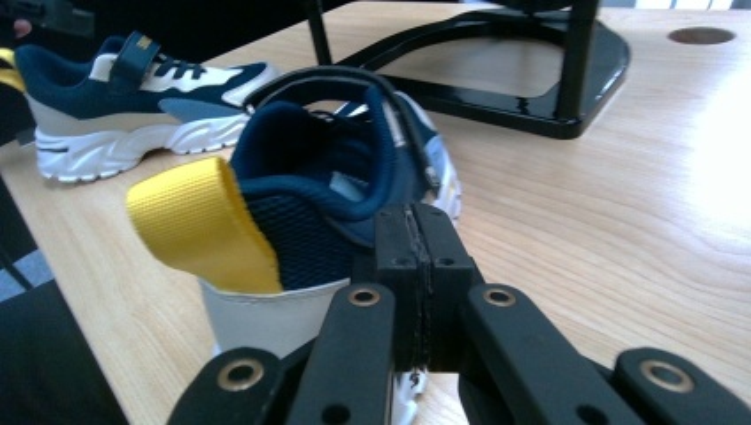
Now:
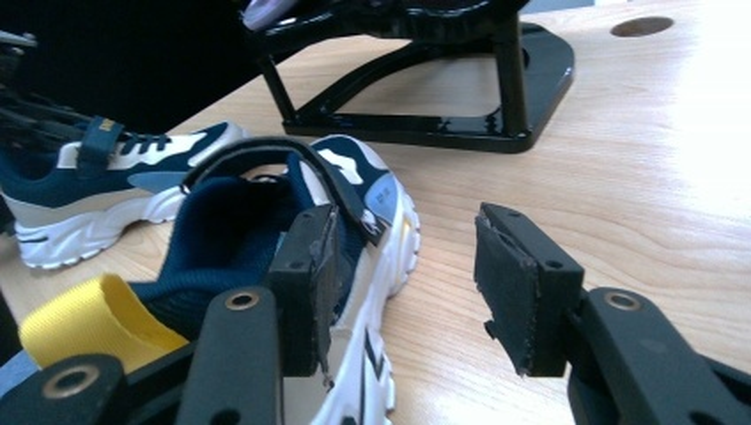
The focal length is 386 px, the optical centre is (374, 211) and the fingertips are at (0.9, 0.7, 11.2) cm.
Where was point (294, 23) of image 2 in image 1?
out of view
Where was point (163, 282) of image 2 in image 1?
[261, 181]
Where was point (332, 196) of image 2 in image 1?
[407, 137]
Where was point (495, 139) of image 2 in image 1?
[543, 121]
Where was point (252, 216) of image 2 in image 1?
[305, 149]
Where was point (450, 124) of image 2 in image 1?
[497, 101]
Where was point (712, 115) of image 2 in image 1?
out of view
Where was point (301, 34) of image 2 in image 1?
out of view
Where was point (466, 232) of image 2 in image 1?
[508, 207]
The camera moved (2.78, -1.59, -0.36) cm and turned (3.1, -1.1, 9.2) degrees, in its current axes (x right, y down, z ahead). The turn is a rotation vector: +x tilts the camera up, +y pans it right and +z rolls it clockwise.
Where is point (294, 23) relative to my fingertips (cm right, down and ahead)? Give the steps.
Same point in image 1: out of view, so can't triangulate
Estimated depth ≈ 31.3 cm
Right of the camera = (x - centre x) × depth / focal length = (294 - 374) × 31.3 / 386 = -6.5 cm
Down from the camera = (y - centre y) × depth / focal length = (23 - 211) × 31.3 / 386 = -15.2 cm
From the fingertips = (right, down, depth) - fingertips = (-6.5, -15.2, 31.3) - (0.9, 0.7, 11.2) = (-7.4, -15.9, 20.1) cm
If I closed now, would that point be between the fingertips? no
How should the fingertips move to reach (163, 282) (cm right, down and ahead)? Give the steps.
Same point in image 1: (261, 181)
Lens distortion: small
Without the rotation = (261, 181) rotated by (-3.1, 1.1, -9.2) degrees = (267, 220)
Parallax in x = 267 - 163 = 104 px
Pixels from centre = 267 - 374 = -107 px
Depth = (focal length × move right - pixels from centre × move ahead) / parallax = (386 × 2.78 - (-107) × (-0.36)) / 104 = (1073.08 - 38.52) / 104 = 1034.56 / 104 = 9.9 cm
Right of the camera = (x - centre x) × depth / focal length = (163 - 374) × 9.9 / 386 = -5.4 cm
Down from the camera = (y - centre y) × depth / focal length = (282 - 211) × 9.9 / 386 = 1.8 cm
From the fingertips = (right, down, depth) - fingertips = (-5.4, 1.8, 9.9) - (0.9, 0.7, 11.2) = (-6.3, 1.1, -1.3) cm
If I closed now, would that point be between the fingertips? no
